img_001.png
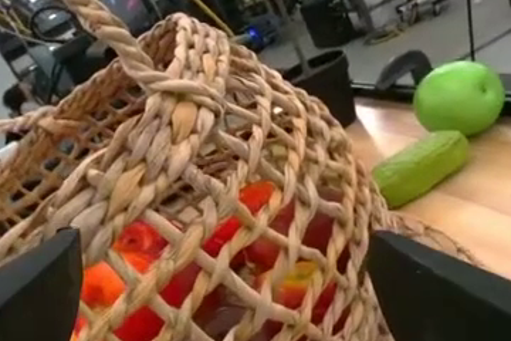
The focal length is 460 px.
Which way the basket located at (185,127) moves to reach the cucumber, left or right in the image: right.
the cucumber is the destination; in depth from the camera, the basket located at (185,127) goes farther
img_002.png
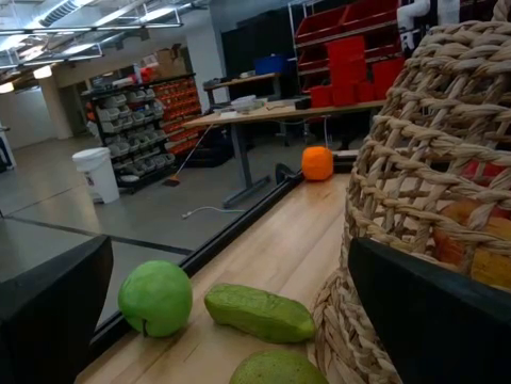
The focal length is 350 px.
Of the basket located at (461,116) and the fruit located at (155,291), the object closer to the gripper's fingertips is the basket.
